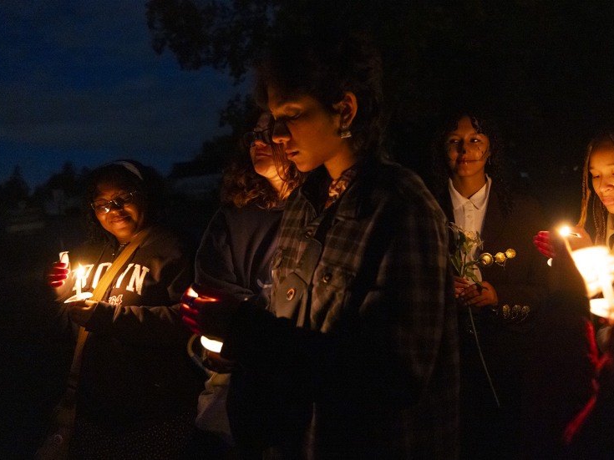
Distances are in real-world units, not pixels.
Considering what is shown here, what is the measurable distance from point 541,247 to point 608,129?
64 centimetres

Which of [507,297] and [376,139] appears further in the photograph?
[507,297]

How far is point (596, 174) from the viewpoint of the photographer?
264 cm

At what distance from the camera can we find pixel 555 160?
2021cm

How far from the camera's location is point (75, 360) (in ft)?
9.43

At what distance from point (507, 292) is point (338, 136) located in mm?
1815

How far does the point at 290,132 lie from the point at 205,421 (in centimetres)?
122

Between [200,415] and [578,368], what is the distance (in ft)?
11.7

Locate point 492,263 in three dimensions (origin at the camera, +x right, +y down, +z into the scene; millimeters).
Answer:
(1011, 182, 3099)

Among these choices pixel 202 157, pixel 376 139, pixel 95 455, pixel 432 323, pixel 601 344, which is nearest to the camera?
pixel 432 323

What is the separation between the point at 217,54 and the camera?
41.1 ft

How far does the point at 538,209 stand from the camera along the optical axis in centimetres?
334

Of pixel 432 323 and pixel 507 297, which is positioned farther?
pixel 507 297

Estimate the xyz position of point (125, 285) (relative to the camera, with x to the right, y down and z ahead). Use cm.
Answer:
(-90, 28, 290)

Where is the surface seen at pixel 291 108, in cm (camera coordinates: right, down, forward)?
(-5, -35, 166)

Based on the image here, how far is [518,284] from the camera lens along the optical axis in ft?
10.3

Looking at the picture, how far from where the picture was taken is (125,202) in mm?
3068

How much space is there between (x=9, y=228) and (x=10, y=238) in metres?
2.43

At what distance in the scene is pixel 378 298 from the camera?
1.36 m

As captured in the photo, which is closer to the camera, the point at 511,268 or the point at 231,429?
the point at 231,429

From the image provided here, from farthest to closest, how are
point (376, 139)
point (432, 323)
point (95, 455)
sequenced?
point (95, 455)
point (376, 139)
point (432, 323)

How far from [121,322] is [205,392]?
0.59 metres

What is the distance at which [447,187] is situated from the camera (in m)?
3.53
